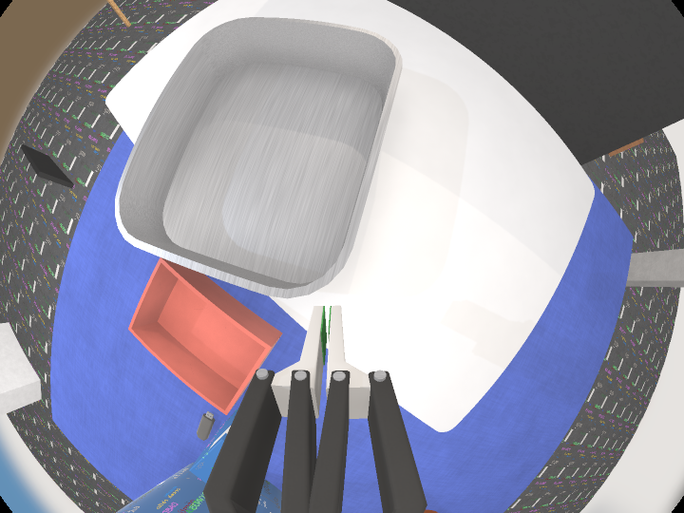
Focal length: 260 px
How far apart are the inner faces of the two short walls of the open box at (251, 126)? 0.233m
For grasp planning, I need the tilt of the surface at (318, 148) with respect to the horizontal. 0 deg
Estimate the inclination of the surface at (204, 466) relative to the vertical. 90 deg
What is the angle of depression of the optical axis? 86 deg
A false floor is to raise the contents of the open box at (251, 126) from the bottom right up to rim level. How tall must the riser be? 0.069m
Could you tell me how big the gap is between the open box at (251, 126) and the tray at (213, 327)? 0.005m
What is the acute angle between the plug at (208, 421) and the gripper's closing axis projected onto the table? 62 deg
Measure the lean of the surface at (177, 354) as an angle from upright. 0 deg
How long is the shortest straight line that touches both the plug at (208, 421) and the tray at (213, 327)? 0.046m
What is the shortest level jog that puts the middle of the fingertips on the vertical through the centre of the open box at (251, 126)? 0.160m
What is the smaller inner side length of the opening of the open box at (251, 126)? 0.194m
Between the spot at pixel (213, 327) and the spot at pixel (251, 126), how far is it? 0.206m
